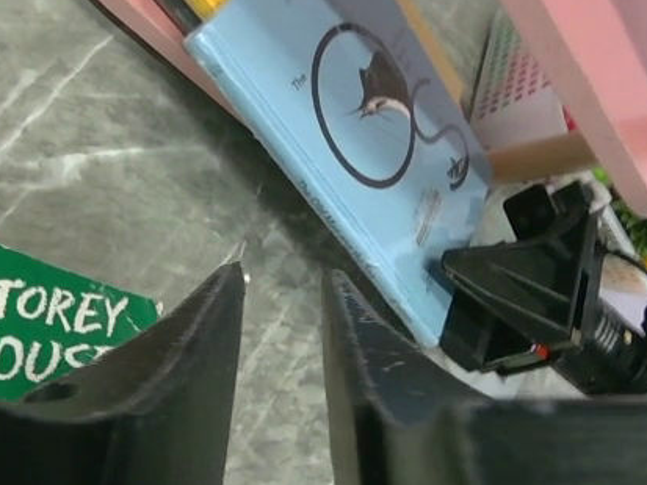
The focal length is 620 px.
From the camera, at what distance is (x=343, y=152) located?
1.024 ft

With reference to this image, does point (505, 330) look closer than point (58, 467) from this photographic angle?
No

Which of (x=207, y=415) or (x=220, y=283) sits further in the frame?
(x=220, y=283)

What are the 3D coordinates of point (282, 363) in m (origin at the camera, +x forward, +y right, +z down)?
(0.378, -0.025, 0.074)

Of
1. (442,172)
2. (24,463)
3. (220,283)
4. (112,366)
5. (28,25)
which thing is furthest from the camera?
(442,172)

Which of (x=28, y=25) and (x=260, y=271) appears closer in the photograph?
(x=28, y=25)

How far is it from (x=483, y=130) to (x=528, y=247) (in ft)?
0.709

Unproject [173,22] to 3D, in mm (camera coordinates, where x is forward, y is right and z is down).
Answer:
(301, -76, -111)

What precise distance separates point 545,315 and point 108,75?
0.888ft

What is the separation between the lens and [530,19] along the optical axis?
0.241m

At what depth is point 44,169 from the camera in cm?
27.6

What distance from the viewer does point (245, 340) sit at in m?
0.358

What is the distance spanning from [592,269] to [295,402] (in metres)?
0.200

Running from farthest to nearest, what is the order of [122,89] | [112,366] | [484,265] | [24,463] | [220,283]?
[484,265] > [122,89] > [220,283] > [112,366] > [24,463]

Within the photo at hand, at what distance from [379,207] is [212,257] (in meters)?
0.098

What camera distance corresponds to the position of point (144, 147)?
316 millimetres

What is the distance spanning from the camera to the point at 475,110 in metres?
0.581

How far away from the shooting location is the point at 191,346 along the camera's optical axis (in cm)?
9.4

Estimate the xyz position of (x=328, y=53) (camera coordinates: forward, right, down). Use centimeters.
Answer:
(31.0, 0.2, -9.7)

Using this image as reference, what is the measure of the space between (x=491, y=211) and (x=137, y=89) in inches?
13.78

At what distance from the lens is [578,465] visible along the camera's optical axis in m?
0.032

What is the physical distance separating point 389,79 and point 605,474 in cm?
33.7

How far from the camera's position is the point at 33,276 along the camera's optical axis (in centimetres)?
24.1
